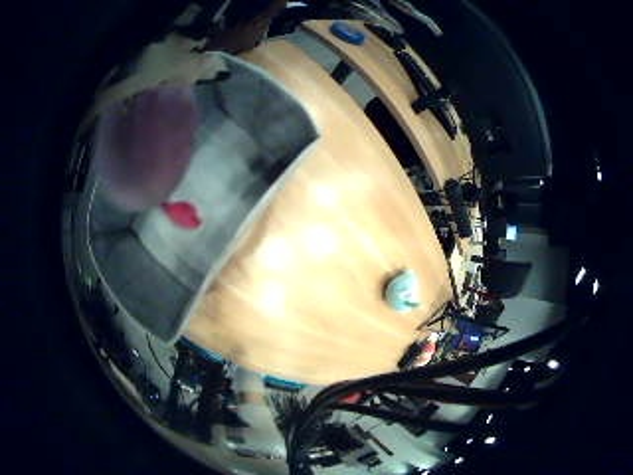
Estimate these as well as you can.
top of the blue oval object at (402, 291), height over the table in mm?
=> 111
